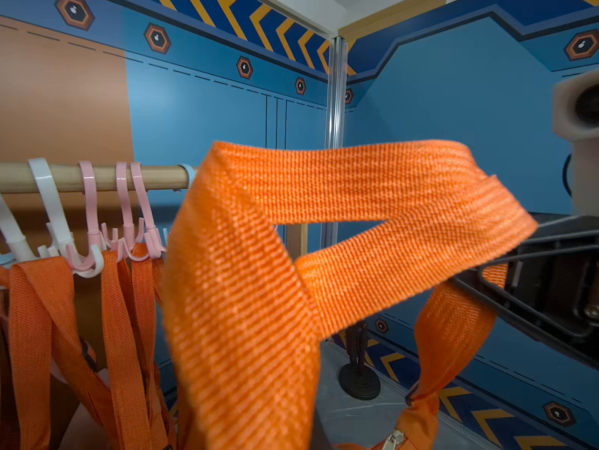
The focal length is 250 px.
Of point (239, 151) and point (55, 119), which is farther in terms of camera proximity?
point (55, 119)

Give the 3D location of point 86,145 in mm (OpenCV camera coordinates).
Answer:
(-354, -124, 397)

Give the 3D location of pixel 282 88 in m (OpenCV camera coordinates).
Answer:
(-0.048, -0.352, 0.685)

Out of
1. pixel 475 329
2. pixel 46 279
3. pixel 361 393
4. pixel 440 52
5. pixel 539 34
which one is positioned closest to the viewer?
pixel 475 329

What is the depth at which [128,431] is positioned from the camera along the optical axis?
25.0cm

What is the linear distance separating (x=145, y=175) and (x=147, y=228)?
2.54 inches

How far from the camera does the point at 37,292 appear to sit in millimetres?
228

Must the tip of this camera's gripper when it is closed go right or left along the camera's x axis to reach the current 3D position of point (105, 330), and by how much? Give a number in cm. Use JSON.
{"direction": "left", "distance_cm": 20.6}

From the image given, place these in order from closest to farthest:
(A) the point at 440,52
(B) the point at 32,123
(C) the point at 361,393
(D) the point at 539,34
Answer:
(B) the point at 32,123, (D) the point at 539,34, (A) the point at 440,52, (C) the point at 361,393

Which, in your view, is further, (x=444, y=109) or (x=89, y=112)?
(x=444, y=109)

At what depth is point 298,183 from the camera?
78 millimetres

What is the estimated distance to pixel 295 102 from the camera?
72.8 centimetres

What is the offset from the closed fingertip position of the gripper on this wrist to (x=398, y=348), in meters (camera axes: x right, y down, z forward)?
(0.309, 0.308, 0.703)

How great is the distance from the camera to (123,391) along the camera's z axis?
0.843 feet

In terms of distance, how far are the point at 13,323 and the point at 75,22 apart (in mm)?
413

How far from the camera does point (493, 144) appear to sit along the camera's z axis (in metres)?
0.582

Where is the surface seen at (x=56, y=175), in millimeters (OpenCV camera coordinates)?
(-240, -46, 234)

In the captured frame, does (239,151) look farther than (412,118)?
No

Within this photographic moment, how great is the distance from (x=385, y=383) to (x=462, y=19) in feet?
2.921

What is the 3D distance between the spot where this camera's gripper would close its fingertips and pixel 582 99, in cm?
20.3

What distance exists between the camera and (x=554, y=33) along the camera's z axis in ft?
1.638

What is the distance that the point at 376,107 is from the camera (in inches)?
29.57

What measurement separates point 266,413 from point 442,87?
765mm

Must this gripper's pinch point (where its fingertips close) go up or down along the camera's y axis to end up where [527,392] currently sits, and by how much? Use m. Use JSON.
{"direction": "down", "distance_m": 0.300}

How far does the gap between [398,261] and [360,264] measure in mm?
12

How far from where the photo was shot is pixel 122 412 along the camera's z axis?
0.252 meters

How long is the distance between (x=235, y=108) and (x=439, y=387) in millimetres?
602
